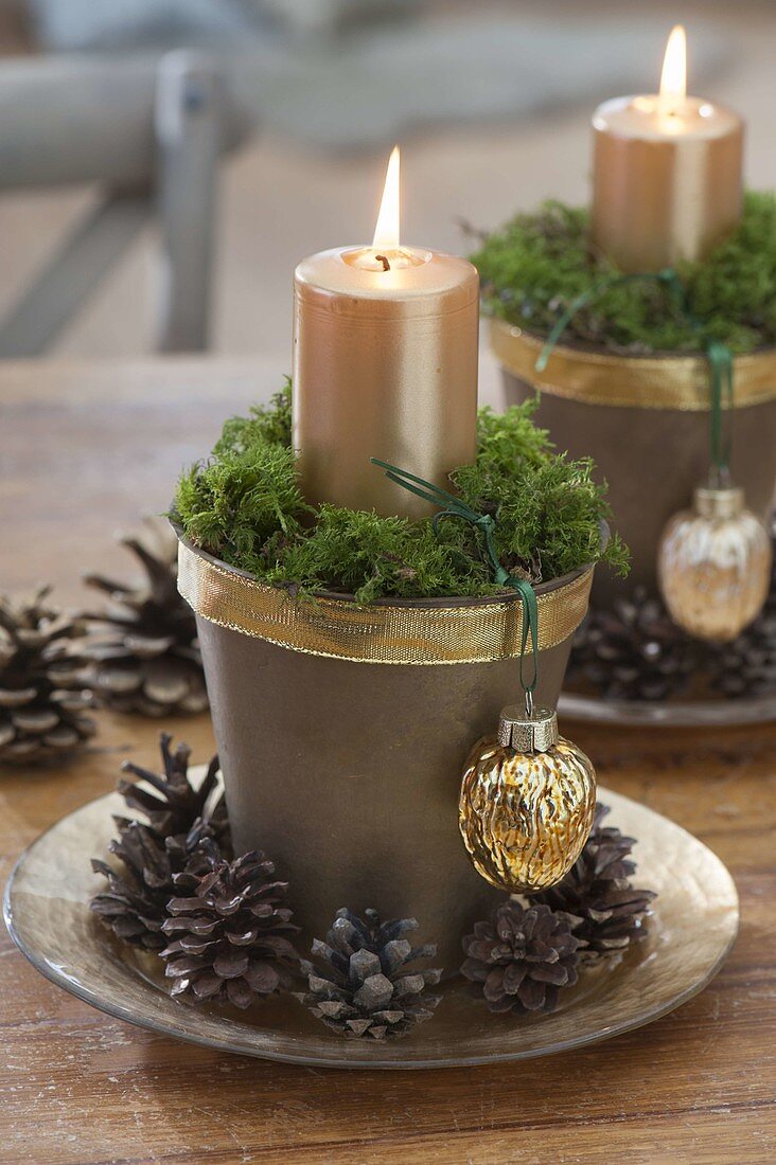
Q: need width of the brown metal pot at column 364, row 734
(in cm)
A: 12.4 centimetres
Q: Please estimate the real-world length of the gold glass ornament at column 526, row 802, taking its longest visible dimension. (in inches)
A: 2.3 inches
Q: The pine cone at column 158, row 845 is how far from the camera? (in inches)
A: 30.9 inches
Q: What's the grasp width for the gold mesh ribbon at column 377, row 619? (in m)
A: 0.017 metres
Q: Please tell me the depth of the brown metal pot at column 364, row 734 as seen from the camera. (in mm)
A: 720 millimetres
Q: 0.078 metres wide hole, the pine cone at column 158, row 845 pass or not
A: yep
